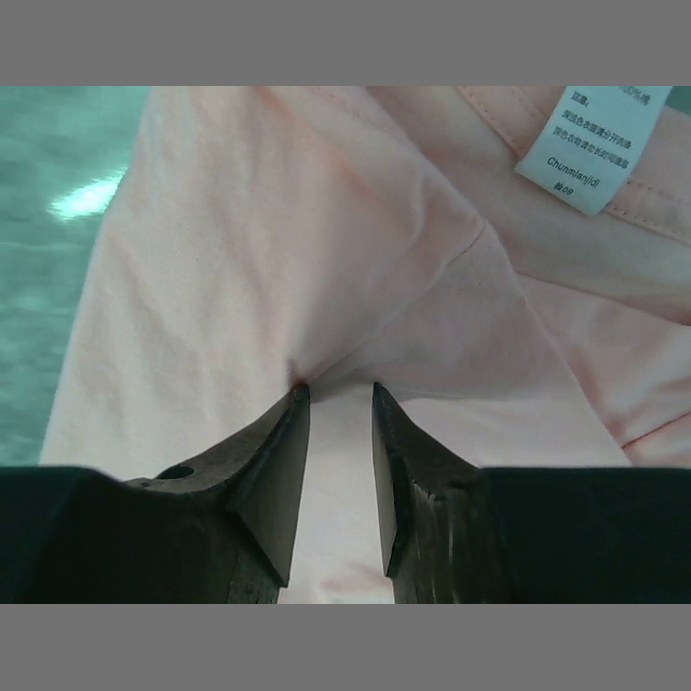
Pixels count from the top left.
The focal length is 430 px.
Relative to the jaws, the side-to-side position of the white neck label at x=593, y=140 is 7.0 cm right.
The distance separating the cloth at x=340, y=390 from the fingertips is 0.3 cm.
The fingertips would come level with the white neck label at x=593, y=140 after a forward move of 3.4 cm.
